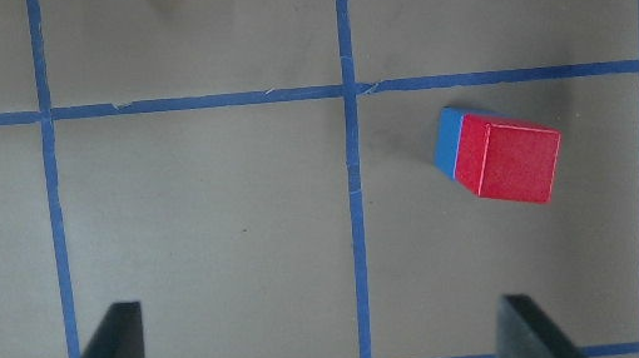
In the real world, how wide is the red block?
=> 2.4 inches
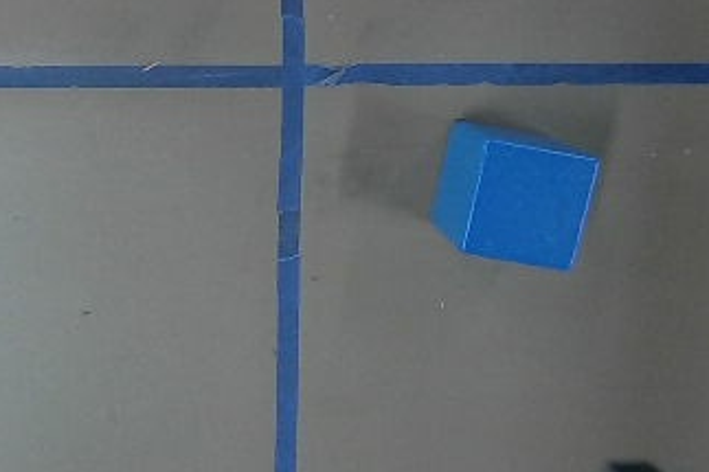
In the real world, how wide is the blue block?
=> 2.5 inches
